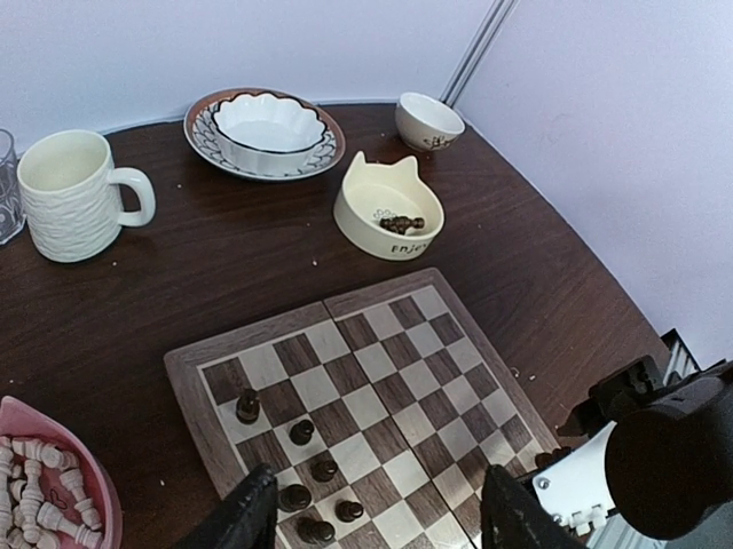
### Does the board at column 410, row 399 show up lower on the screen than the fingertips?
no

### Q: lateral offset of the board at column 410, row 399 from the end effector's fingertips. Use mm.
25 mm to the right

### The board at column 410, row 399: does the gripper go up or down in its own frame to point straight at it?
down

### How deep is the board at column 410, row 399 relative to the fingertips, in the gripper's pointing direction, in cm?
18.1 cm

